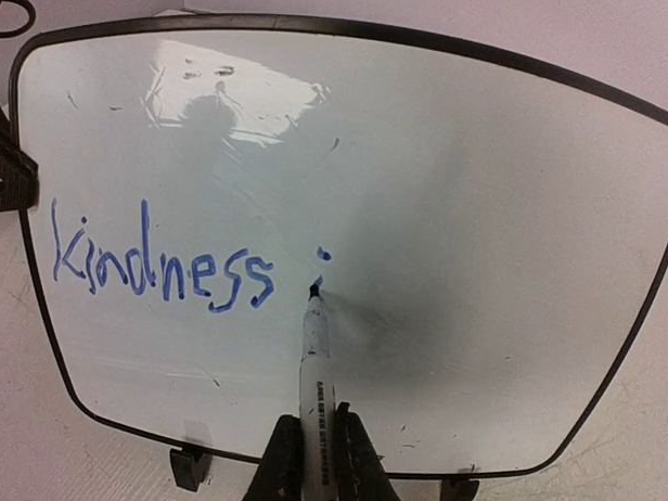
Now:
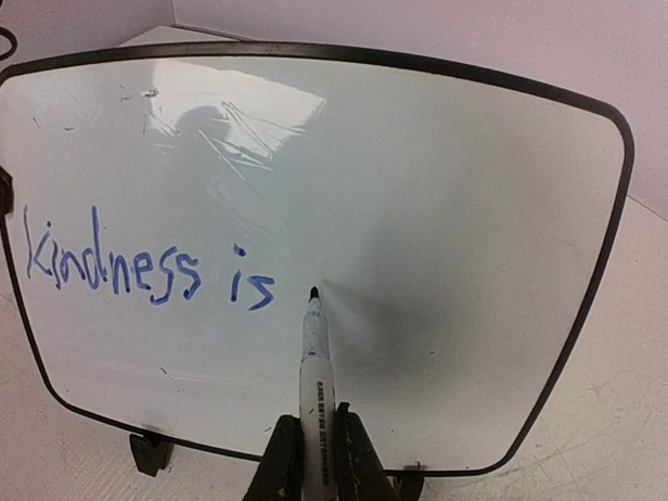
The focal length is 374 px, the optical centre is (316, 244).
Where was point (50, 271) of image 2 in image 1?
[83, 274]
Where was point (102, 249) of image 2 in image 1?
[151, 250]
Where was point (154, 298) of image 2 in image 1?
[214, 305]
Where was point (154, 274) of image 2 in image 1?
[216, 279]
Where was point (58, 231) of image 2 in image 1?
[94, 228]
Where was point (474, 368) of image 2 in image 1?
[542, 369]
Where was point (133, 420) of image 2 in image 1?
[170, 431]
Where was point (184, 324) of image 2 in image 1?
[248, 334]
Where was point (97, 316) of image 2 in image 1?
[139, 324]
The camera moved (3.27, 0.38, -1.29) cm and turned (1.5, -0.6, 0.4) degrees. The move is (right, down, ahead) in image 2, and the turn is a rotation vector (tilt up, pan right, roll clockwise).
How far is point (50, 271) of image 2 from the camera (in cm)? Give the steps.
Same point in image 1: (83, 274)
Lens distortion: too large to triangulate
Depth by eye ≈ 15.2 cm
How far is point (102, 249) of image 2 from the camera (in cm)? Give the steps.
Same point in image 1: (151, 250)
Lens distortion: too large to triangulate
Depth by eye ≈ 14.5 cm
